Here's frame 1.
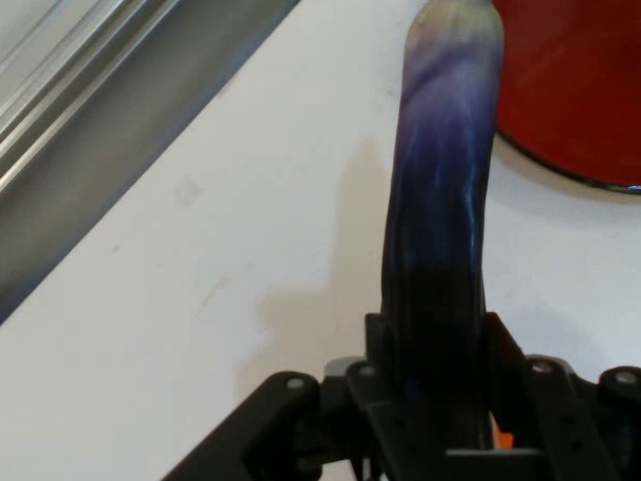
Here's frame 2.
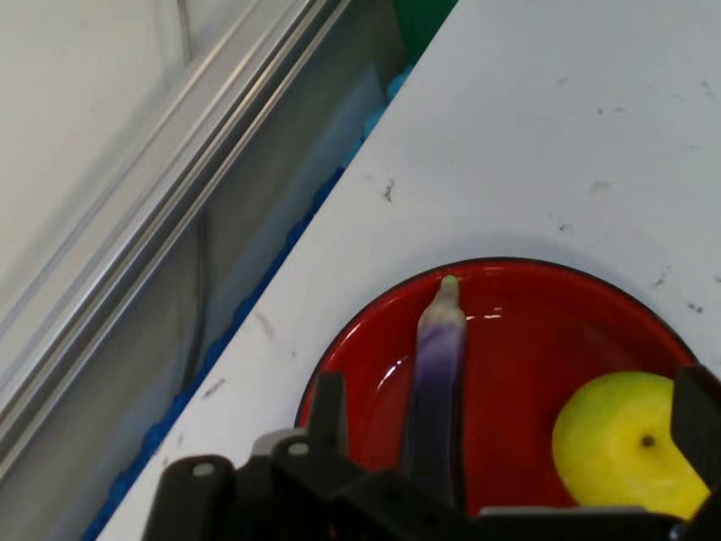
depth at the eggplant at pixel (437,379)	17in
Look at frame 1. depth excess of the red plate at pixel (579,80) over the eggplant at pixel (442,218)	10in
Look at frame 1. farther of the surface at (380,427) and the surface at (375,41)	the surface at (375,41)
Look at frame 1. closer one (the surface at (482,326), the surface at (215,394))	the surface at (482,326)
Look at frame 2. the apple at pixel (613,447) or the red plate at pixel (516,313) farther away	the red plate
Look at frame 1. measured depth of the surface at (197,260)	18in
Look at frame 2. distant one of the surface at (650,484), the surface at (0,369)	the surface at (0,369)
